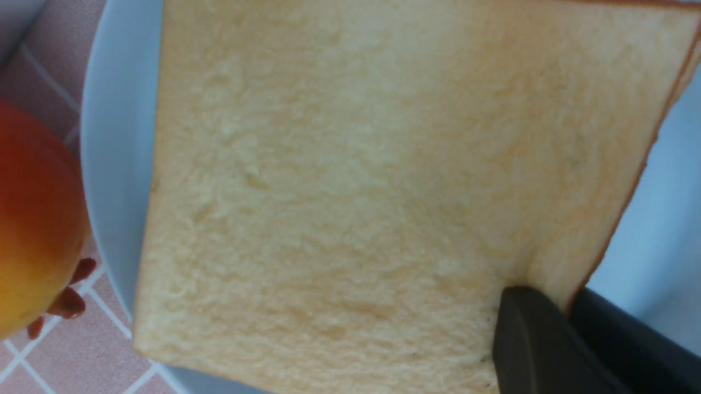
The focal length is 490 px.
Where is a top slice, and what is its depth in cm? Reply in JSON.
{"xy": [355, 192], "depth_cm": 11.3}
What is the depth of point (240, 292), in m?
0.118
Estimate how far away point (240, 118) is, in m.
0.112
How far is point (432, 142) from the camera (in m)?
0.109
